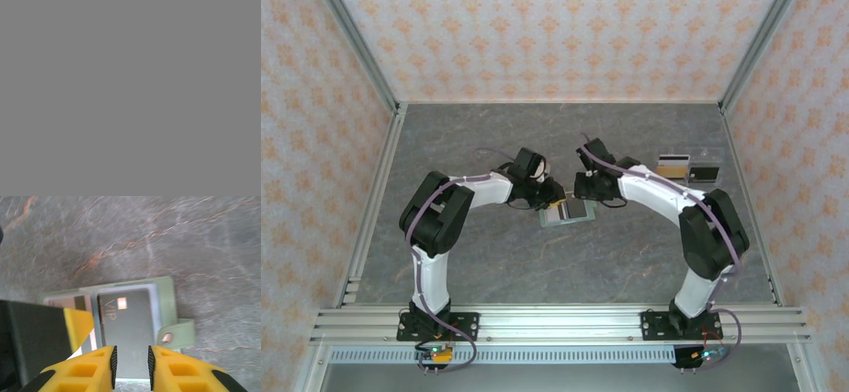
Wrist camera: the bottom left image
### The gripper tips — how far from the VIP card at (x=130, y=319)? Reply in plain English.
Something like 0.07 m.

